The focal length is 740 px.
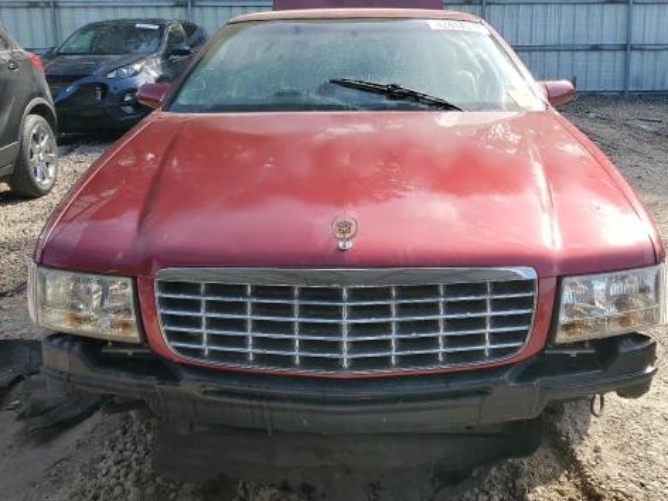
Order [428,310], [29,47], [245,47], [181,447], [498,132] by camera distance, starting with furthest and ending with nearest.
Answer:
[29,47]
[245,47]
[498,132]
[181,447]
[428,310]

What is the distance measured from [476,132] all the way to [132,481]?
178 cm

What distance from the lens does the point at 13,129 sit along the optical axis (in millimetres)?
6021

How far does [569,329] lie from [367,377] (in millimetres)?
585

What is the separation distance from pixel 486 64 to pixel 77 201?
6.73ft

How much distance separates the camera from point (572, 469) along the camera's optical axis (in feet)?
8.74

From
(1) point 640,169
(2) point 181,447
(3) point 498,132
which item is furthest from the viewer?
(1) point 640,169

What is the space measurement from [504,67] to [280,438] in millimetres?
2193

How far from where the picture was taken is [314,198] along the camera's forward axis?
2219 mm

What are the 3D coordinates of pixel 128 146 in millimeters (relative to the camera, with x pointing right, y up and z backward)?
(-801, 406, -2911)

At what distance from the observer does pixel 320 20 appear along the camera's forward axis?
388cm

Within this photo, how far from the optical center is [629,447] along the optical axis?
9.13 ft

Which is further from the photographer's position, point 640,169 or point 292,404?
point 640,169

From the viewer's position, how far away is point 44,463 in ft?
9.31

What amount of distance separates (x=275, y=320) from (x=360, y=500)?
2.41 ft

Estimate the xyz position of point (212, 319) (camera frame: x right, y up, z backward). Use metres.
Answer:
(-0.33, -0.19, -2.05)

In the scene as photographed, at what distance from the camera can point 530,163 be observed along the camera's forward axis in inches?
98.8

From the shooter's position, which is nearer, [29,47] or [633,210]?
[633,210]

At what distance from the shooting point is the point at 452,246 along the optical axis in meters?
2.00

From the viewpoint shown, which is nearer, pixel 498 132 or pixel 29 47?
pixel 498 132

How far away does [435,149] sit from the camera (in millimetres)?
2606

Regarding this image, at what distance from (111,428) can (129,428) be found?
93 millimetres

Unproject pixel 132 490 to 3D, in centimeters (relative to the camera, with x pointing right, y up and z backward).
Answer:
(-69, -82, -259)
